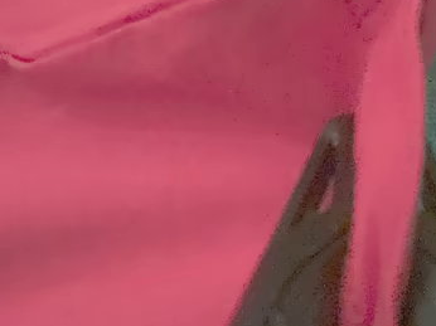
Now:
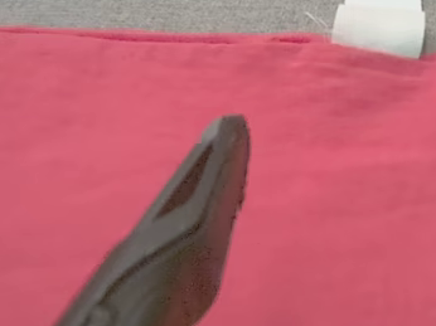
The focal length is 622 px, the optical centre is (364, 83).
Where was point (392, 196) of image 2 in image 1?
out of view
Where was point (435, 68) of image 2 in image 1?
out of view
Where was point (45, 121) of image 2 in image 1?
out of view
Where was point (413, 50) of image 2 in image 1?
out of view
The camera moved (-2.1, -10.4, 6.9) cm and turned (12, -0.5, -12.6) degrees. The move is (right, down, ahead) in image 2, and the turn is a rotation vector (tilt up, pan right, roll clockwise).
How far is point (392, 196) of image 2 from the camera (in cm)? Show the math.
Same point in image 1: out of view, so can't triangulate
Depth ≈ 14.8 cm
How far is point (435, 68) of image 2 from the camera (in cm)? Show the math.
Same point in image 1: out of view, so can't triangulate
Depth ≈ 17.3 cm
